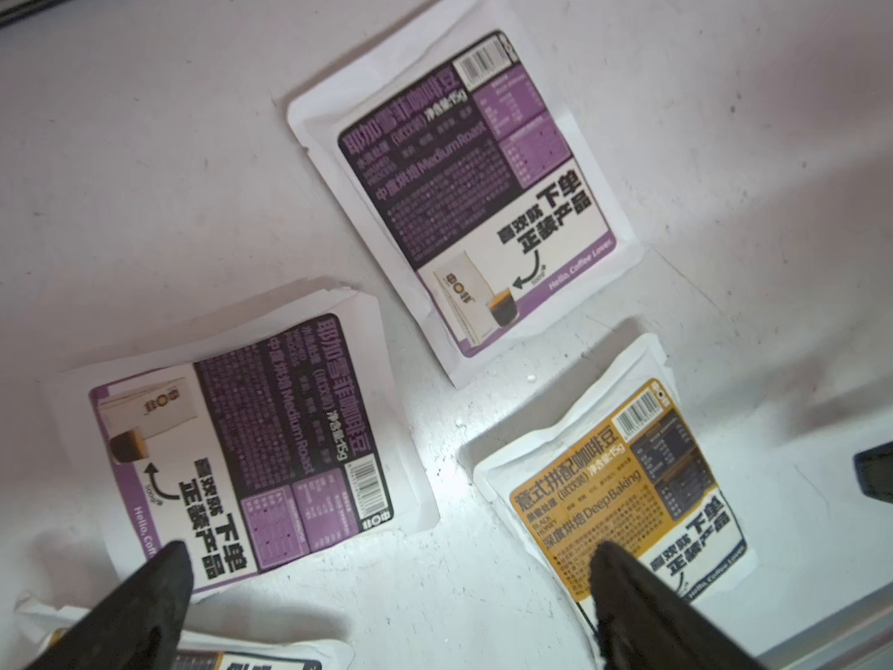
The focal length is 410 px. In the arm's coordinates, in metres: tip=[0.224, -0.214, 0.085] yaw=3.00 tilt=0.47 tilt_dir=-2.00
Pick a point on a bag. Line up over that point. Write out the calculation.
Bag: pixel (441, 136)
Where the gripper would land: (364, 472)
Gap right in the image ≈ 0.029 m
Gap up in the image ≈ 0.119 m
Image right, in the arm's axes = (cos(yaw), sin(yaw)) = (cos(3.00), sin(3.00)) = (-0.990, 0.141)
Image up, in the arm's axes = (-sin(yaw), cos(yaw)) = (-0.141, -0.990)
Move = gap right × image right + gap up × image up = 0.029 × (-0.990, 0.141) + 0.119 × (-0.141, -0.990) = (-0.045, -0.114) m
Target = tip + move = (0.224, -0.214) + (-0.045, -0.114) = (0.179, -0.328) m
Distance to move = √((-0.045)² + (-0.114)²) = 0.123 m
Lined up to begin with (within 0.02 m)? 0.123 ≥ 0.02, so no
